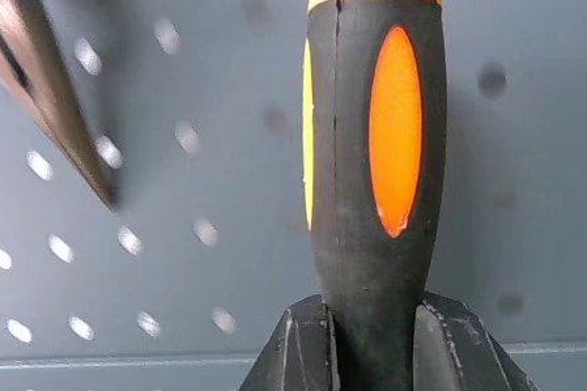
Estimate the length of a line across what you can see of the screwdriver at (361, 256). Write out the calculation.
Actual size ≈ 1.9 cm
Edge pixels: (315, 256), (430, 256)
Apparent size = 430 - 315 = 115 px
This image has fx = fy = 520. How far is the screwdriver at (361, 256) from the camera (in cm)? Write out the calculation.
Depth = focal length * actual size / apparent size = 520 * 1.9 / 115 = 8.6 cm
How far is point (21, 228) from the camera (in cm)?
14.0
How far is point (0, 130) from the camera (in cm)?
13.2
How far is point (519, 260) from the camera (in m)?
0.12
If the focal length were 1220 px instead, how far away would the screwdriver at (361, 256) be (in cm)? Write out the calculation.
Depth = focal length * actual size / apparent size = 1220 * 1.9 / 115 = 20.2 cm
